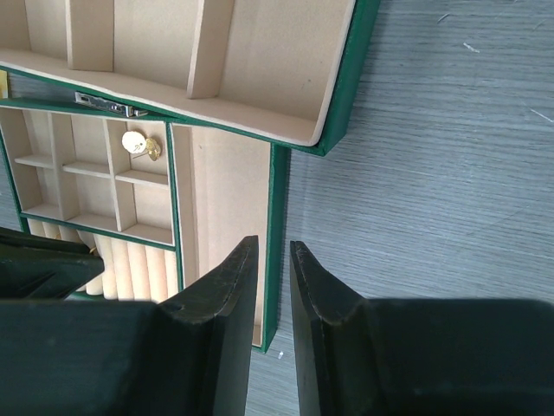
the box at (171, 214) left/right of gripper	left
